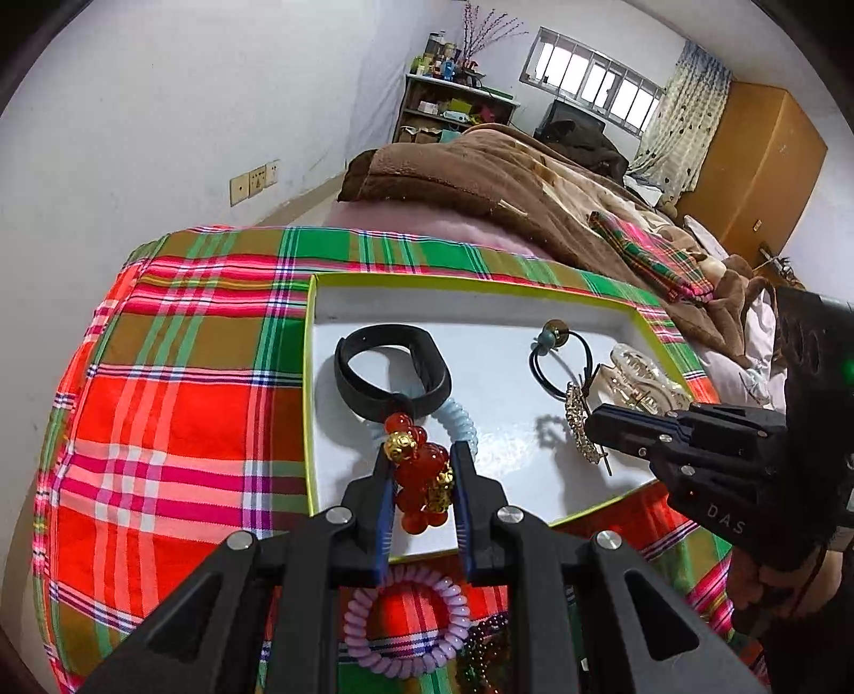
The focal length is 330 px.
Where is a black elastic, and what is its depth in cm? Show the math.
Pixel: (369, 401)
Edge pixels: (335, 378), (447, 366)
Apparent size = √((447 - 335)² + (378 - 366)²) = 113 px
Real size ≈ 5.4 cm
Distance = focal length × real size / apparent size = 330 × 5.4 / 113 = 15.8 cm
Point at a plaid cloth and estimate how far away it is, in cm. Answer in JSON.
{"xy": [173, 439], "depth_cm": 12.4}
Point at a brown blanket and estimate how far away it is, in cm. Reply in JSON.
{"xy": [496, 174], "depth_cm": 42.7}
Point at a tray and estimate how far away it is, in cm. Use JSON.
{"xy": [484, 326], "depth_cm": 22.7}
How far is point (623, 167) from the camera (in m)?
1.692
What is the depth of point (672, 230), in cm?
89.1
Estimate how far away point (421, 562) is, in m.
0.120
